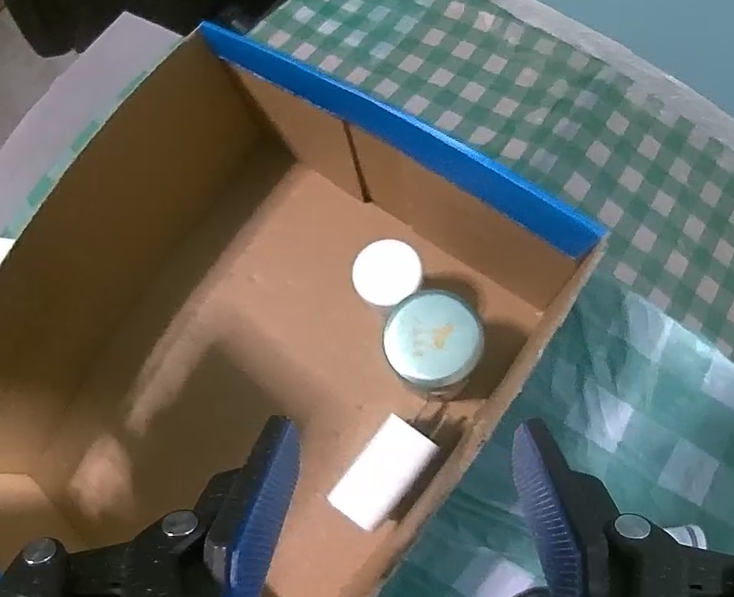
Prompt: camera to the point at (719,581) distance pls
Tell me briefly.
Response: Depth: 58 millimeters.

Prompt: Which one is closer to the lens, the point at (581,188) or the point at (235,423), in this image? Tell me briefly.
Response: The point at (235,423), I think.

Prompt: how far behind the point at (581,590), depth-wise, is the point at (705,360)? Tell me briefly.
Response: by 175 millimeters

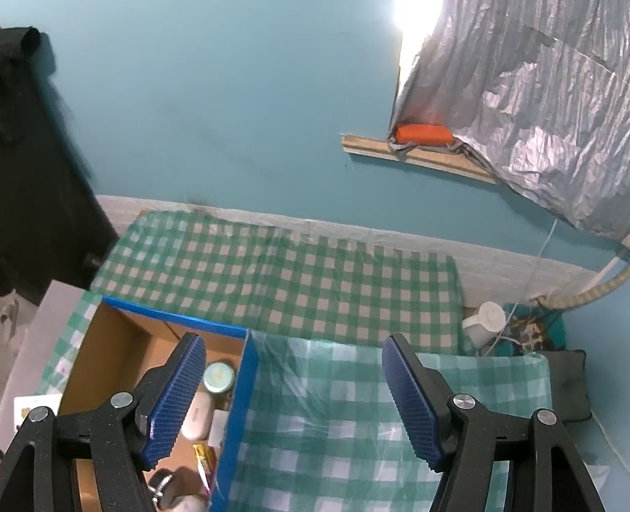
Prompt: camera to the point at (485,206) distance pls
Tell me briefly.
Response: Depth: 785 millimeters.

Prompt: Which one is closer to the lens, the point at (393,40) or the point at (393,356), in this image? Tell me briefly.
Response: The point at (393,356), I think.

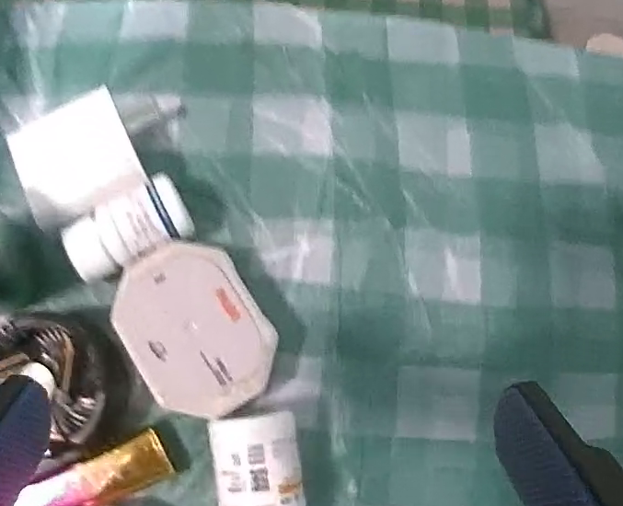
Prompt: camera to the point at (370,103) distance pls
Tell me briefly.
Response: Depth: 252 millimeters.

